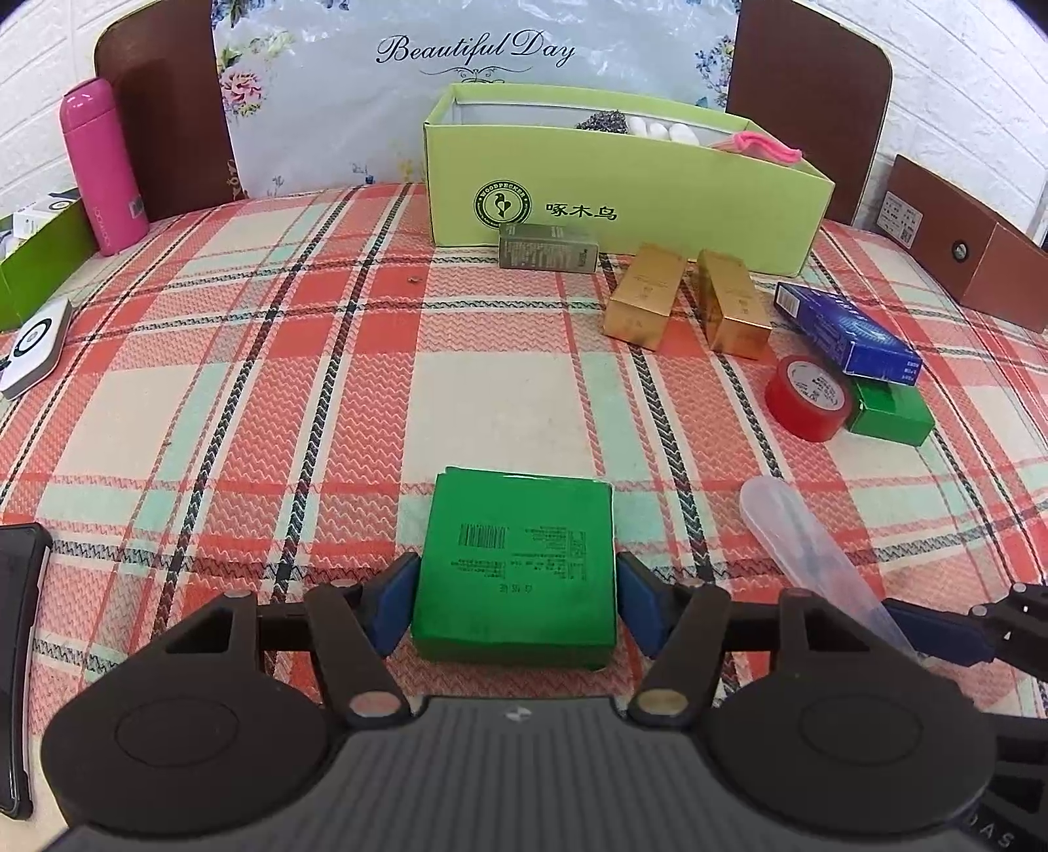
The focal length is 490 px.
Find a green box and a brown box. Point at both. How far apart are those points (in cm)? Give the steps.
Green box: pixel (507, 143), depth: about 24.5 cm
Brown box: pixel (642, 300), depth: about 23.2 cm
Offset across the image: about 12.3 cm
Depth offset = 24.5 - 23.2 = 1.3 cm
Straight-line distance = sqrt(offset across the image^2 + depth offset^2) = sqrt(12.3^2 + 1.3^2) = 12.4 cm
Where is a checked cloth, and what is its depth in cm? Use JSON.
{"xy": [253, 409], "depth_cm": 20.6}
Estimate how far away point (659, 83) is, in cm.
34.3
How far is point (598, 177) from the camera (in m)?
0.264
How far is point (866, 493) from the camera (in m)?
0.192
